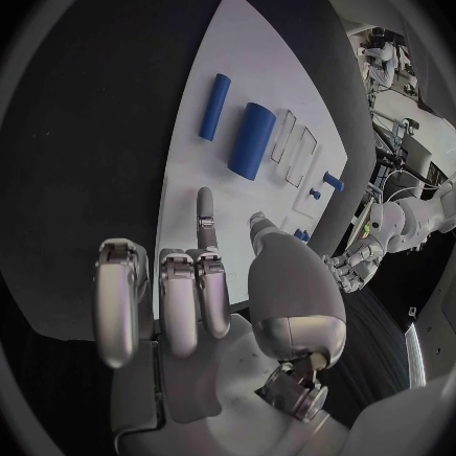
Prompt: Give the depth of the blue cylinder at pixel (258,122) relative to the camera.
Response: ~0.112 metres.

